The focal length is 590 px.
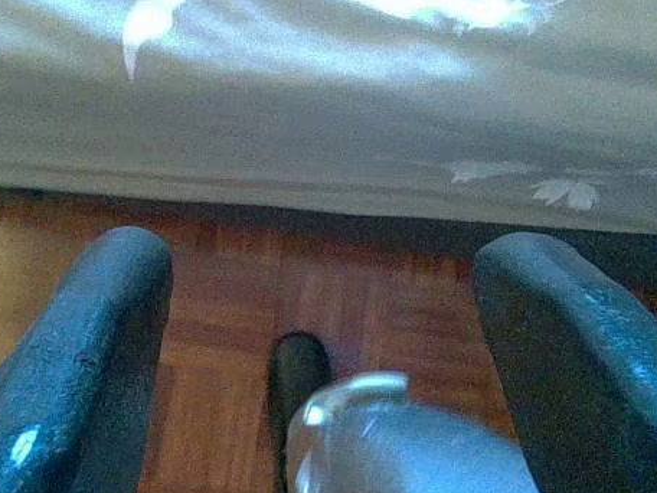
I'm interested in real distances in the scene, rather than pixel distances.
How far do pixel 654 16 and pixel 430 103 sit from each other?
0.10 meters

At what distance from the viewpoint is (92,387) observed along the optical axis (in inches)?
2.41

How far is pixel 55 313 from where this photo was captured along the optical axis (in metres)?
0.07

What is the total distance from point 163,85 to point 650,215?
324mm

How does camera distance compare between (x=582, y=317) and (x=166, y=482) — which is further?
(x=166, y=482)

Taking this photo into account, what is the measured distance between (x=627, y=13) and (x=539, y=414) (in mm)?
240

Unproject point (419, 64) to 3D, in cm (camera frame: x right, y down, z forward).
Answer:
(4.2, -8.5, 27.3)

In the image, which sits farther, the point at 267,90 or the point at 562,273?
the point at 267,90

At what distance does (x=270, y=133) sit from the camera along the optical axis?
32.0cm

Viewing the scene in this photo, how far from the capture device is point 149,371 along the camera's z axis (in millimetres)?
89

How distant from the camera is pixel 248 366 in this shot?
2.200 ft

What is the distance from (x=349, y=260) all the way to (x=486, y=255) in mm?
584

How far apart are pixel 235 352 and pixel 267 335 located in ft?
0.14

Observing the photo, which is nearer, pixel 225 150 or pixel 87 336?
pixel 87 336

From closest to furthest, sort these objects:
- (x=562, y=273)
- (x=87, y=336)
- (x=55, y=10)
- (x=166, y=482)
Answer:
(x=87, y=336)
(x=562, y=273)
(x=55, y=10)
(x=166, y=482)

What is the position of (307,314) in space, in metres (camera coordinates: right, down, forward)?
(-0.026, 0.080, 0.680)

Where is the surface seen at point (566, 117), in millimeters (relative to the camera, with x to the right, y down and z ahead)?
(114, -62, 288)

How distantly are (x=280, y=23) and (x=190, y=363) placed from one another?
0.48 meters

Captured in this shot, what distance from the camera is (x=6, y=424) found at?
0.06 metres

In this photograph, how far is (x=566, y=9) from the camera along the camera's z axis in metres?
0.26

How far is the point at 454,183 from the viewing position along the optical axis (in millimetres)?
373

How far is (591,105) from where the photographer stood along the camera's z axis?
0.928 feet

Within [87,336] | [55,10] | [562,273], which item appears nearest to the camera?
[87,336]
